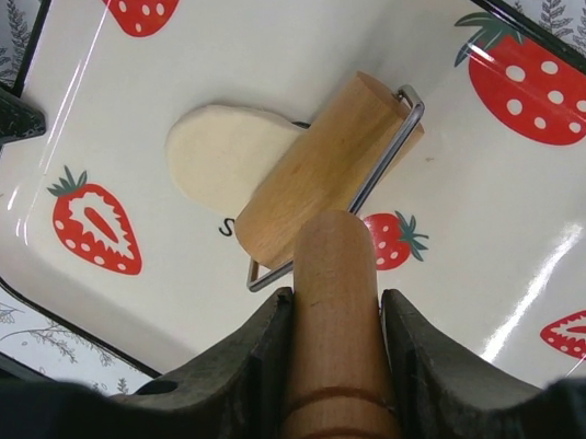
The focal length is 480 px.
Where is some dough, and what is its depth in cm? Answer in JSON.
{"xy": [230, 142], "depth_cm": 24.5}
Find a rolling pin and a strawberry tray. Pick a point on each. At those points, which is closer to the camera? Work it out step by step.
Rolling pin: at (310, 184), depth: about 21.8 cm
Strawberry tray: at (562, 219), depth: about 24.2 cm
Compare the depths: 21.8 < 24.2
Answer: rolling pin
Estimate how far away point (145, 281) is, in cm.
28.2
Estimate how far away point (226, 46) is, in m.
0.235
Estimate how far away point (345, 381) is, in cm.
10.6
